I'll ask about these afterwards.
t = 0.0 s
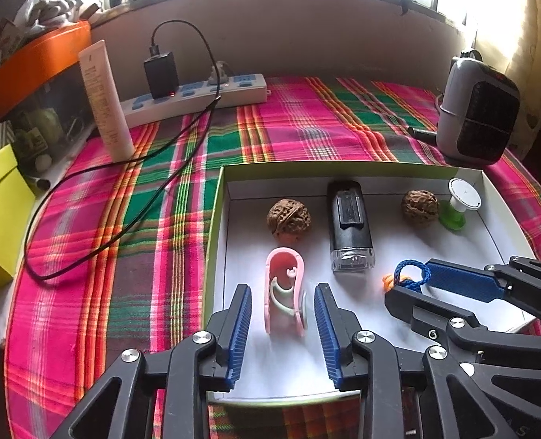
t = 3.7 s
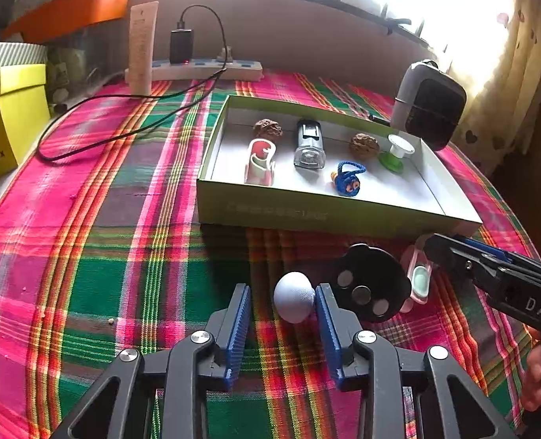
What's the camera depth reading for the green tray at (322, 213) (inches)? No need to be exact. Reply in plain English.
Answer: Somewhere near 6 inches.
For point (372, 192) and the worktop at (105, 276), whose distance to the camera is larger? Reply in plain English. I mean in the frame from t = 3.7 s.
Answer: That's point (372, 192).
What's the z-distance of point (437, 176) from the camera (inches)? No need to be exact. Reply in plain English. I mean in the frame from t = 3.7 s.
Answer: Roughly 9 inches from the viewpoint.
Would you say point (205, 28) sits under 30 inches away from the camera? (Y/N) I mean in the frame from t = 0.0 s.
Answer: Y
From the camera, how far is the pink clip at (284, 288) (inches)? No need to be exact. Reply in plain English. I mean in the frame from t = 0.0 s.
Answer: 5 inches or so.
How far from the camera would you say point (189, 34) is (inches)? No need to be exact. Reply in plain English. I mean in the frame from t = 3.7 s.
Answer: It's roughly 12 inches from the lens.
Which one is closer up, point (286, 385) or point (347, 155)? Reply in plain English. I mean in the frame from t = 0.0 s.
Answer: I'd say point (286, 385).
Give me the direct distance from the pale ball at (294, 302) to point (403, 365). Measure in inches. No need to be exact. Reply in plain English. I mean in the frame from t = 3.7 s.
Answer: They're about 2 inches apart.
